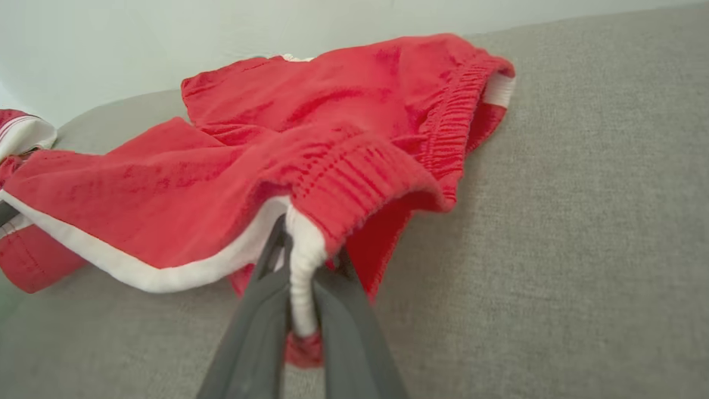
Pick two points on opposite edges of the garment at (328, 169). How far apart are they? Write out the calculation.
Physical size ≈ 24.1 cm
Edges: (111, 274), (512, 81)
Size in pixels = √((512 - 111)² + (274 - 81)²) = 445 px
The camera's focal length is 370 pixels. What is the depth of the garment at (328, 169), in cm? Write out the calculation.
Distance from the camera = focal length · physical size / size in pixels = 370 · 24.1 / 445 = 20.0 cm
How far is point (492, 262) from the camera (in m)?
0.150
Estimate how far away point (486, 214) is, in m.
0.166
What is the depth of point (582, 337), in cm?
12.1
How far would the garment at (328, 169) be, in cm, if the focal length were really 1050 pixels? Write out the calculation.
Distance from the camera = focal length · physical size / size in pixels = 1050 · 24.1 / 445 = 56.9 cm
